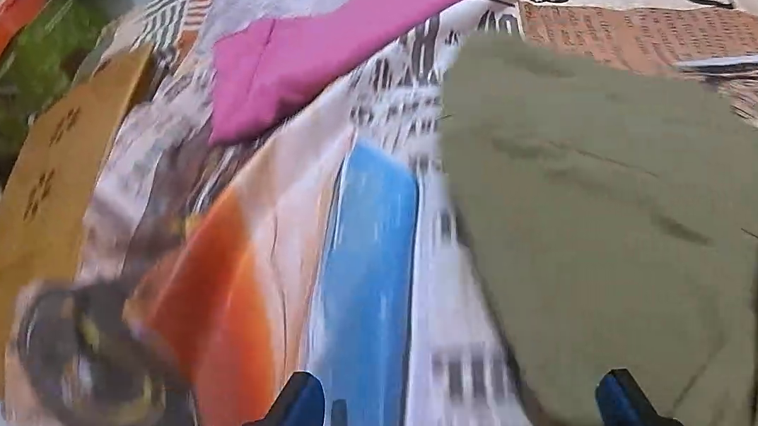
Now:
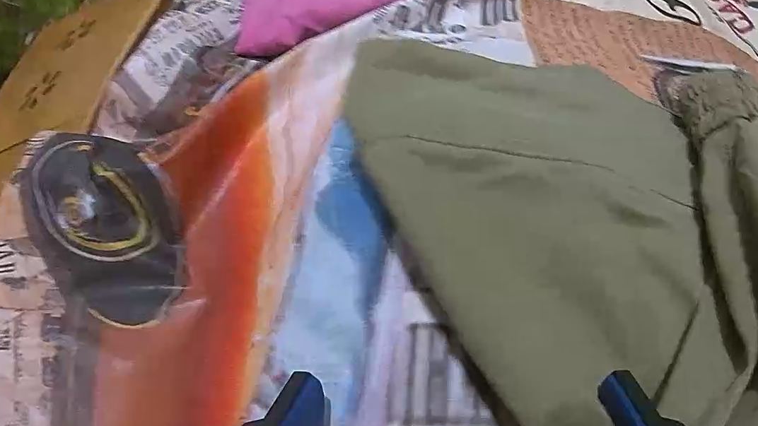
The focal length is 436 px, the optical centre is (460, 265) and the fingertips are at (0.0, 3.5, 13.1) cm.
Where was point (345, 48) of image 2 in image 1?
[323, 128]
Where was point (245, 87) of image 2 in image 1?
[219, 206]
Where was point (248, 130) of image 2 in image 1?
[231, 260]
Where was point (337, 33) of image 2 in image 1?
[311, 111]
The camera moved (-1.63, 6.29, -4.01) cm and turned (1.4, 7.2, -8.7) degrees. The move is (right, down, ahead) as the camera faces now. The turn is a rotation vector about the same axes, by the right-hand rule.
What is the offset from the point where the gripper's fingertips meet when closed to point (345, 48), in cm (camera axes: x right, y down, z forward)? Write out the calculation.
Same point in image 1: (323, 128)
Lens distortion: too large to triangulate
Estimated depth ≈ 25.9 cm
Right of the camera ≈ -7.7 cm
Down from the camera ≈ -14.6 cm
From the fingertips = (right, down, depth) - fingertips = (-7.7, -14.6, 25.9) - (0.0, 3.5, 13.1) = (-7.7, -18.1, 12.8) cm
Is that point where the fingertips would close? no
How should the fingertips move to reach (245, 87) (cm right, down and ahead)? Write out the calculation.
Same point in image 1: (219, 206)
Lens distortion: large, but it mostly cancels out here
Without the rotation = (219, 206) rotated by (-1.4, -7.2, 8.7) degrees = (155, 170)
Parallax in x = 155 - 245 = -90 px
Pixels from centre = 155 - 460 = -305 px
Depth = (focal length · move right - pixels from centre · move ahead) / parallax = (436 · (-1.63) - (-305) · (-4.01)) / (-90) = (-710.68 - 1223.05) / (-90) = -1933.73 / (-90) = 21.5 cm
Right of the camera ≈ -12.5 cm
Down from the camera ≈ -10.3 cm
From the fingertips = (right, down, depth) - fingertips = (-12.5, -10.3, 21.5) - (0.0, 3.5, 13.1) = (-12.5, -13.8, 8.4) cm
Is that point where the fingertips would close? no
